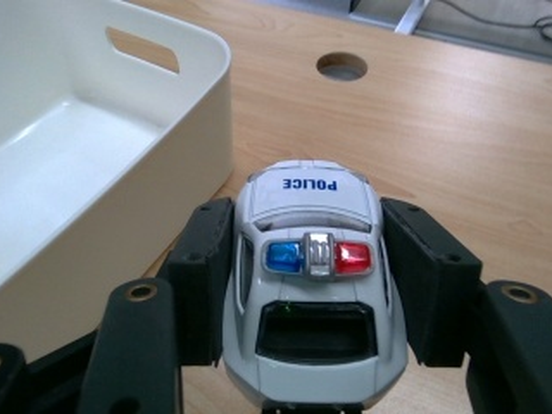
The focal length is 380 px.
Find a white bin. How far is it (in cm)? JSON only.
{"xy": [69, 138], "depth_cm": 30.5}
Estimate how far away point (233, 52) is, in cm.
38.1
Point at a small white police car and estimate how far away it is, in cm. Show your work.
Location: (316, 332)
Endpoints: (228, 284), (394, 284)
Size in the image = 394 - 228 = 166 px
Real size: about 3.6 cm
Depth = focal length * real size / size in the image = 380 * 3.6 / 166 = 8.2 cm
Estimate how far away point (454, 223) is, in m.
0.25
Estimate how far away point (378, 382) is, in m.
0.07
